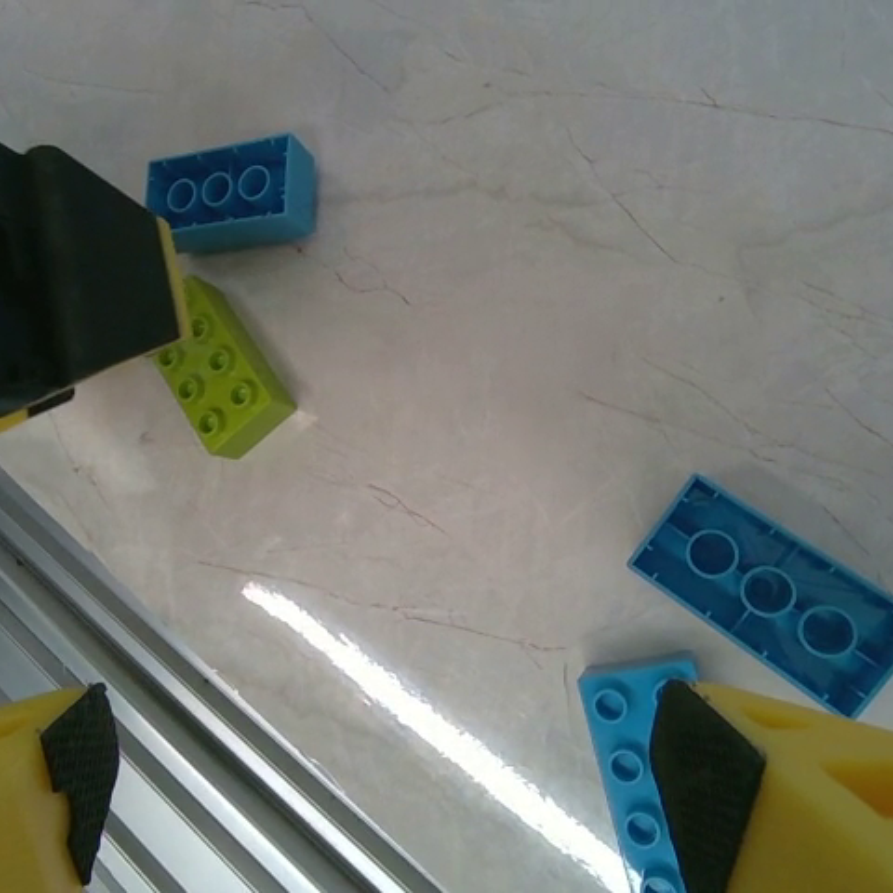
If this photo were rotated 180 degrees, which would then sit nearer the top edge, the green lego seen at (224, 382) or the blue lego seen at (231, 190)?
The green lego.
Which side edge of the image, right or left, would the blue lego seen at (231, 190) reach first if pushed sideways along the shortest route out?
Left.
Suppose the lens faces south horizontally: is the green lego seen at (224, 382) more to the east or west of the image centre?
East.
